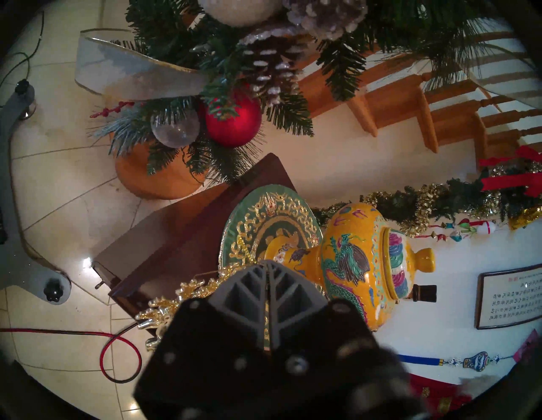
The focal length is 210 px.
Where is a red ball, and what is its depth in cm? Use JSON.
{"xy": [234, 131], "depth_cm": 24.1}
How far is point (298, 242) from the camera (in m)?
0.368
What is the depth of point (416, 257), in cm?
20.2
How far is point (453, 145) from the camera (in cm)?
66.9
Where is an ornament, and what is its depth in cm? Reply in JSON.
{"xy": [230, 12], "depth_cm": 11.5}
